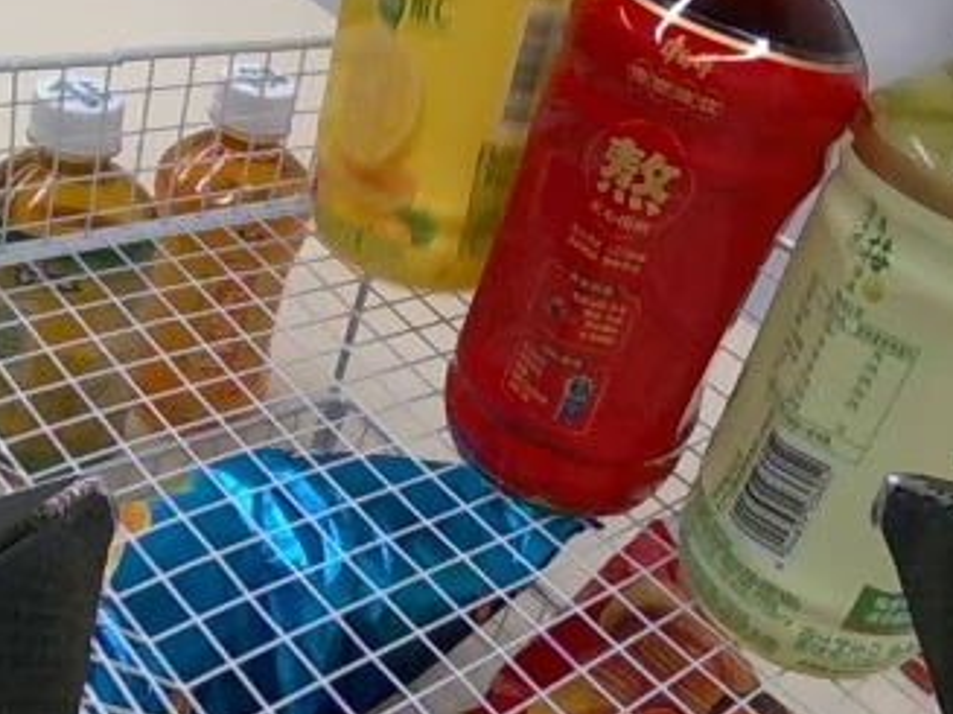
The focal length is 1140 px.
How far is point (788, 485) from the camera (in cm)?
21.9
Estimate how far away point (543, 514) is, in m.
0.328
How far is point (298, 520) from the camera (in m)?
0.307
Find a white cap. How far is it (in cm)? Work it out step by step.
Pixel: (77, 118)
Edges: (34, 108), (123, 123)
Size in the image = √((123 − 34)² + (123 − 108)²) = 90 px
True size ≈ 2.7 cm
Depth = focal length × true size / size in the image = 1140 × 2.7 / 90 = 34.2 cm
